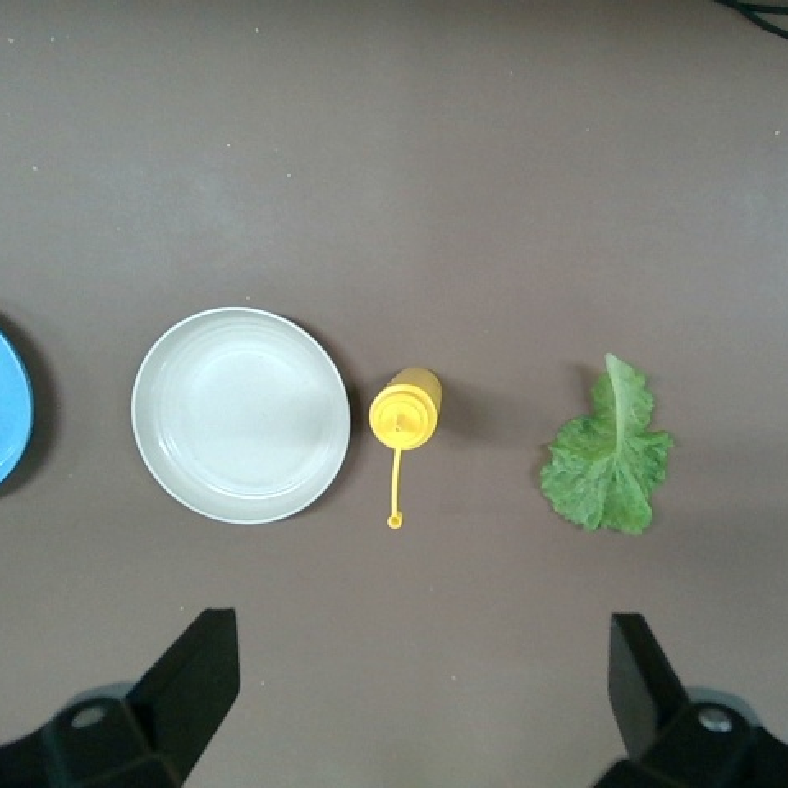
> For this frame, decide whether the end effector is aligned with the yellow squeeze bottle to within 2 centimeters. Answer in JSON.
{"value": false}
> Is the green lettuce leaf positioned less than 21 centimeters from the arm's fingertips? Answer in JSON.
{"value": false}
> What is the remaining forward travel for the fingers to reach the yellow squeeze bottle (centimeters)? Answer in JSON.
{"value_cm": 27.9}
